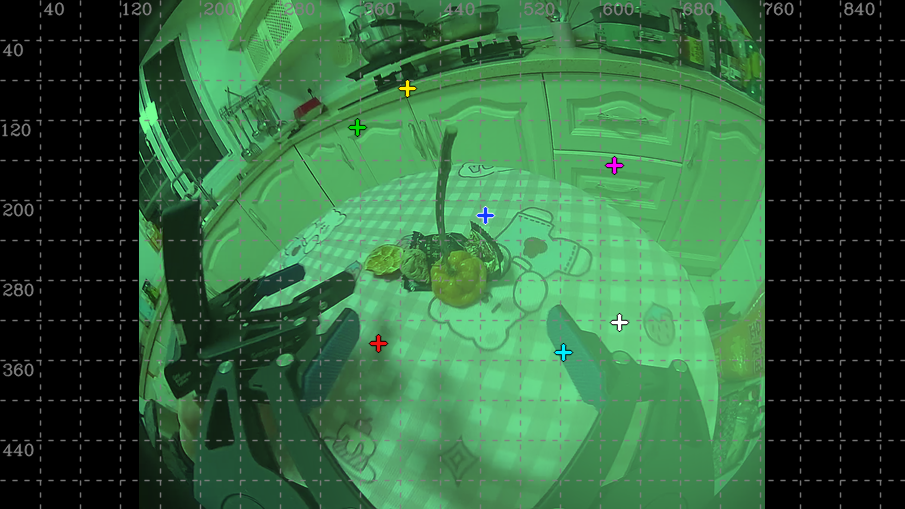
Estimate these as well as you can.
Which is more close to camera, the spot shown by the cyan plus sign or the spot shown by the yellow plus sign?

the spot shown by the cyan plus sign

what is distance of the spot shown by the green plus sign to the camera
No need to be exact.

I'd say 80 centimeters.

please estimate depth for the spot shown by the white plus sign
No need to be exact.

Looks like 13 centimeters.

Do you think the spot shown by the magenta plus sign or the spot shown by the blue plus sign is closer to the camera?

The spot shown by the blue plus sign, by the look of it.

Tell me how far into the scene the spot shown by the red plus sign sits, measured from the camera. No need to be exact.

Estimated at 17 centimeters.

